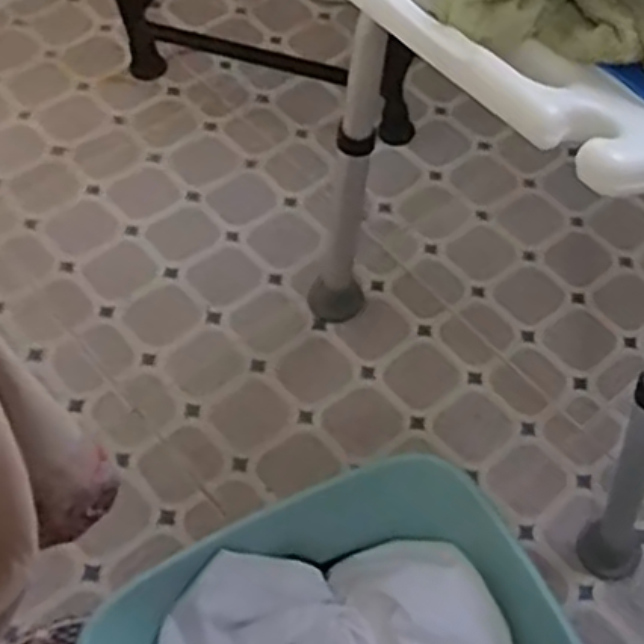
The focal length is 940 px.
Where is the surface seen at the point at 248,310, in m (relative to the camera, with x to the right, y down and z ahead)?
(-0.070, -0.011, 0.988)

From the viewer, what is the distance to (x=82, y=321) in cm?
100.2

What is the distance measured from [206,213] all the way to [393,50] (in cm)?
27.3

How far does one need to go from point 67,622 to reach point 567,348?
51.1cm

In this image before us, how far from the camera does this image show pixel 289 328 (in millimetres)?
966

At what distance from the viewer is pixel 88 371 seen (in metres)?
0.968

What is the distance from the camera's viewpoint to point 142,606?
2.360 feet

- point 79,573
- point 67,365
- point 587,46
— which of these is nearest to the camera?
point 587,46

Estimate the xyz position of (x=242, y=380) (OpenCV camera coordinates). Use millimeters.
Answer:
(-72, 57, 940)

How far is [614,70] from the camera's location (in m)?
0.523

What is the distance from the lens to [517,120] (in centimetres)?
50.1

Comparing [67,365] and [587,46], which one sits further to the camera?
[67,365]

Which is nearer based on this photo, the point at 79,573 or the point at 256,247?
the point at 79,573

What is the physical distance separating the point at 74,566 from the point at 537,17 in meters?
0.600

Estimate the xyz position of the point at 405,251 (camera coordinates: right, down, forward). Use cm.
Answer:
(9.5, -7.8, 103.6)

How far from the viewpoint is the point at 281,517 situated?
2.454ft

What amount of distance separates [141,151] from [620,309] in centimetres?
56.7

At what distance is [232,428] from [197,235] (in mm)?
244

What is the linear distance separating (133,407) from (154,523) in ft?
0.386

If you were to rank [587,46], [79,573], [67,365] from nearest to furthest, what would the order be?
[587,46], [79,573], [67,365]

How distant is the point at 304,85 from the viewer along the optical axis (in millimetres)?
1142

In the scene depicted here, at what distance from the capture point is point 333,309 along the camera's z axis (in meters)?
0.967
